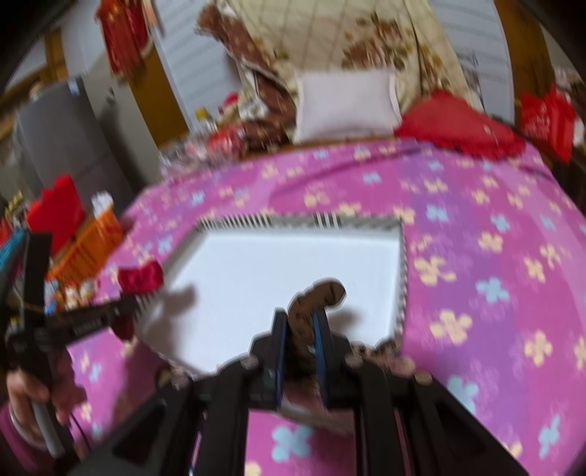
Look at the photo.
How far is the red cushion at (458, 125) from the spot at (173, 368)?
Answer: 30.8 inches
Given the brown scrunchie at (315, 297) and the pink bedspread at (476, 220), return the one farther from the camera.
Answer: the pink bedspread
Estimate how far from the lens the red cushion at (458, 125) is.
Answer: 15.9 inches
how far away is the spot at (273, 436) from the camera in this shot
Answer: 5.9 inches
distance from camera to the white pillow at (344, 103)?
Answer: 26.0 inches
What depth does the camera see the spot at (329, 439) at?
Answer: 5.4 inches
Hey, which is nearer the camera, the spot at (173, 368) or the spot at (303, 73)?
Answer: the spot at (173, 368)
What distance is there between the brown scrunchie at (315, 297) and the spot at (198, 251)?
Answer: 12.0 inches
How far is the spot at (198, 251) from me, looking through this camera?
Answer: 14.6 inches
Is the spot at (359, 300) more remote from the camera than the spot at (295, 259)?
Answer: no
